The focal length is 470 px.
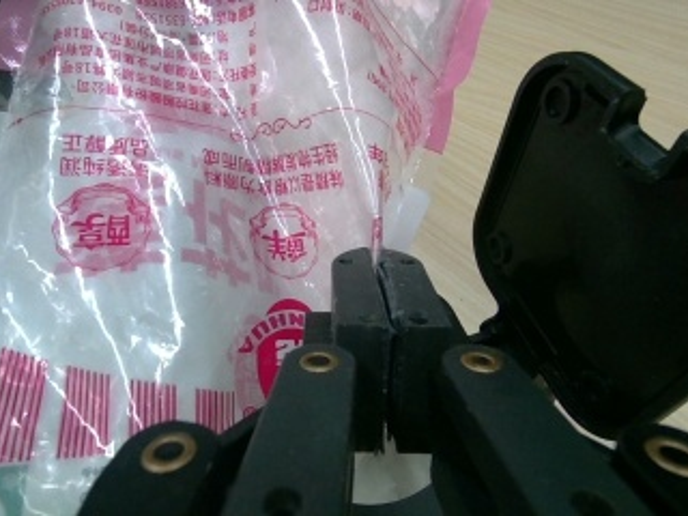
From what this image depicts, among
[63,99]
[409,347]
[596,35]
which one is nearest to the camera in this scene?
[409,347]

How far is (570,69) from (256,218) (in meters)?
0.106

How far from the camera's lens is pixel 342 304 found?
0.295 feet

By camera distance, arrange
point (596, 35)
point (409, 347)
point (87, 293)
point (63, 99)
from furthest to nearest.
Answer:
point (596, 35)
point (63, 99)
point (87, 293)
point (409, 347)

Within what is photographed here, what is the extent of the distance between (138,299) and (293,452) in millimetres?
107

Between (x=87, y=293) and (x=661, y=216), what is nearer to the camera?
(x=661, y=216)

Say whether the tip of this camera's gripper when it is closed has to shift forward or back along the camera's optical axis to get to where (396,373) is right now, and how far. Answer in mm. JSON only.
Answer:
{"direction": "back", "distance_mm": 30}

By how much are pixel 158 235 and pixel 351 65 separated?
9.0cm

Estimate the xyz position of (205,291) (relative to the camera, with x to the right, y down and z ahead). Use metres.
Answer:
(-0.045, 0.011, 0.152)

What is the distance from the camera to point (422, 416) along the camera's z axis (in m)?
0.082

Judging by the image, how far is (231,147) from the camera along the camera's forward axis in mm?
171

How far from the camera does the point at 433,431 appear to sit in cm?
8.1

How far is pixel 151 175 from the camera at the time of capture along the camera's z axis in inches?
6.32

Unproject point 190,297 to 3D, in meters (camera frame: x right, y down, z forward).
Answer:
(-0.049, 0.013, 0.149)

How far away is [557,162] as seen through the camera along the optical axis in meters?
0.111

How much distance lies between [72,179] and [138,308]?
51 mm

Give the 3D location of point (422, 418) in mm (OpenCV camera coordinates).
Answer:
(14, 28, 82)

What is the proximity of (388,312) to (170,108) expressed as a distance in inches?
5.01

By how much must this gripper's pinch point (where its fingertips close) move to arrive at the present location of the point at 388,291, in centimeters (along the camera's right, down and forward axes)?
(0.3, 0.0, -1.6)

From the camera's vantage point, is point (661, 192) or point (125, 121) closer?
point (661, 192)

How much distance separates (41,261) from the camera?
0.469ft

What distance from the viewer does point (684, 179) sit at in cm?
8.1

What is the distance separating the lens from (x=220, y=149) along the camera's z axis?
0.557 feet

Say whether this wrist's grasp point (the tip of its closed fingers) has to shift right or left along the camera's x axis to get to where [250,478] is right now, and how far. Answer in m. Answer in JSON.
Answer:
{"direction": "left", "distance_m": 0.016}

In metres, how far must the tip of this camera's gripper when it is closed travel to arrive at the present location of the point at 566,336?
0.054

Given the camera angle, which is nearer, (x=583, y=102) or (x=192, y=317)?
(x=583, y=102)

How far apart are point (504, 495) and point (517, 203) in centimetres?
9.2
